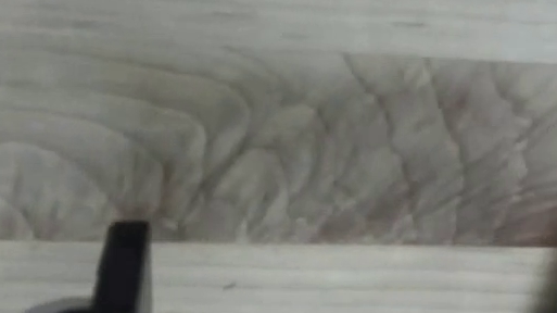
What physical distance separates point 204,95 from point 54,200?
1.47 inches

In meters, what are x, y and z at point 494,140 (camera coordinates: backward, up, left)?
(-0.177, 0.003, -0.046)

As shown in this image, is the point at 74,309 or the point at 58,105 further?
the point at 58,105

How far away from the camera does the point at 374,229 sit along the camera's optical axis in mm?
177

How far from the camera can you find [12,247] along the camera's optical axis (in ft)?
0.525

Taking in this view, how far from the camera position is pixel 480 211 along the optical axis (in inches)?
7.15

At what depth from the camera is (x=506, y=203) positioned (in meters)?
0.182

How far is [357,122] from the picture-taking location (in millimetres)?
168

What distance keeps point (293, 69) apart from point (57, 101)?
0.156ft

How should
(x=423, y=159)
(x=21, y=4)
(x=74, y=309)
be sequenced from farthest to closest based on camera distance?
(x=423, y=159) → (x=21, y=4) → (x=74, y=309)

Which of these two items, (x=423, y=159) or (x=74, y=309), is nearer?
(x=74, y=309)

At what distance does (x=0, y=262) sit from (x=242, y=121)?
5.8 cm

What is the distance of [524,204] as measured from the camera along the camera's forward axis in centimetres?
18.4

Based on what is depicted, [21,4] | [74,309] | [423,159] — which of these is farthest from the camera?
[423,159]

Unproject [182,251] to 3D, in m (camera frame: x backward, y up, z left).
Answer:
(-0.169, -0.020, 0.021)

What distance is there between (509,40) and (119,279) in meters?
0.095

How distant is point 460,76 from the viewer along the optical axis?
0.559ft

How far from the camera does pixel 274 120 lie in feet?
0.538

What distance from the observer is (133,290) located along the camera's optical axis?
0.420ft

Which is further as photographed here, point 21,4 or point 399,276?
point 399,276

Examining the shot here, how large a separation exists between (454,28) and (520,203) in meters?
0.044

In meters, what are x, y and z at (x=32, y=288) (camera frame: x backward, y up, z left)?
(-0.164, -0.028, 0.052)
